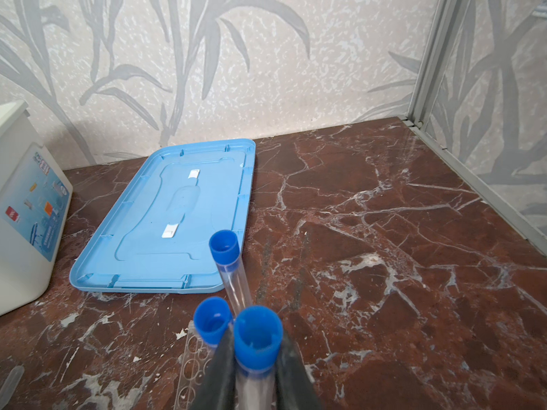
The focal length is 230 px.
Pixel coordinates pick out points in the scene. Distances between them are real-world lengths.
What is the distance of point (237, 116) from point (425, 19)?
0.401 meters

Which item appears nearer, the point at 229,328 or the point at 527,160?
the point at 229,328

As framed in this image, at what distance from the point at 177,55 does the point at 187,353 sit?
496mm

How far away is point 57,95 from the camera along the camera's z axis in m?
0.473

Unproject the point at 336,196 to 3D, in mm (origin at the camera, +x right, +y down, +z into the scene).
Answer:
(97, -11, 378)

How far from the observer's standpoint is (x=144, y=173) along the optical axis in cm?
46.6

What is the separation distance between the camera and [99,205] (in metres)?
0.423

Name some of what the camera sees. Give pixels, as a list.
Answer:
- clear dropper (9, 383)

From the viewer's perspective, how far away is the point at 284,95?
1.722 ft

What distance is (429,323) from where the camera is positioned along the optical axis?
24.2cm

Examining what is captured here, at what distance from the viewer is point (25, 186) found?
31.3 centimetres

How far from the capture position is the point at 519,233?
1.006 feet

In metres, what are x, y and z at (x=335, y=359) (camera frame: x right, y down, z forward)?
(0.058, 0.138, 0.225)

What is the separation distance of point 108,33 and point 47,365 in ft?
1.701

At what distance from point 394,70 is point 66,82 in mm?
702

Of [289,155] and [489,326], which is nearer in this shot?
[489,326]

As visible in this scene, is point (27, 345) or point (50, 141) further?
point (50, 141)

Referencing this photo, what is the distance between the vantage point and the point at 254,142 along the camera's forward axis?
526 mm
